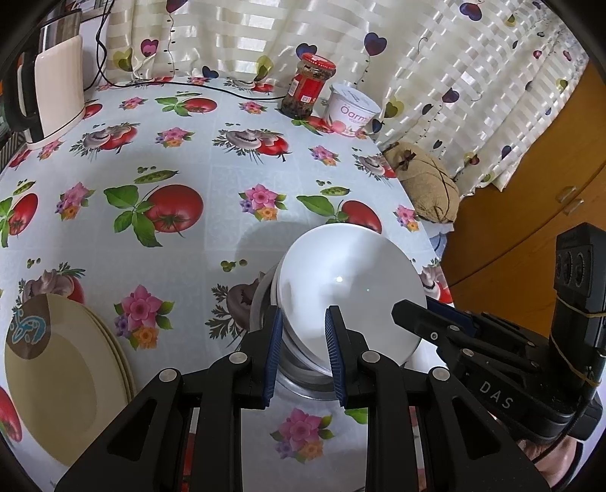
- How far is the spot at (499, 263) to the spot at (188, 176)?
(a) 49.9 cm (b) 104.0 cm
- b
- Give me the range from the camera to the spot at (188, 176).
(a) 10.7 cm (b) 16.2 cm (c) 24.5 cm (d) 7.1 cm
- c
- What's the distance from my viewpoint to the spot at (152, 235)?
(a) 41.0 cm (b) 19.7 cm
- b
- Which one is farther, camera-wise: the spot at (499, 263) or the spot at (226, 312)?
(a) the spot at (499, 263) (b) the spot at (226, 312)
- a
